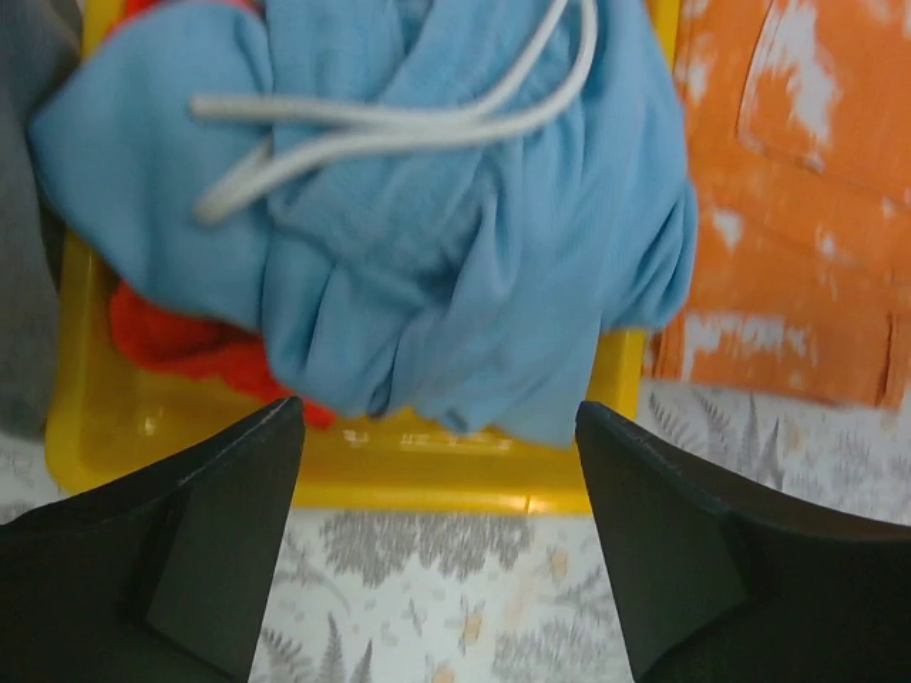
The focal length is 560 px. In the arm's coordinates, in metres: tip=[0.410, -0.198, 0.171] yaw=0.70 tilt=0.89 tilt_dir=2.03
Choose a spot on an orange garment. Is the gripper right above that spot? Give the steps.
Orange garment: pixel (792, 84)
Where the gripper would land: (395, 391)
Gap right in the image ≈ 0.228 m
Gap up in the image ≈ 0.160 m
Image right, in the arm's axes = (cos(yaw), sin(yaw)) = (cos(0.70), sin(0.70)) = (0.765, 0.644)
Image up, in the arm's axes = (-sin(yaw), cos(yaw)) = (-0.644, 0.765)
Move = gap right × image right + gap up × image up = 0.228 × (0.765, 0.644) + 0.160 × (-0.644, 0.765) = (0.071, 0.269) m
Goal = tip + move = (0.410, -0.198) + (0.071, 0.269) = (0.481, 0.071) m
Length of the move = √(0.071² + 0.269²) = 0.278 m
Lined up (within 0.02 m)? 0.278 ≥ 0.02, so no
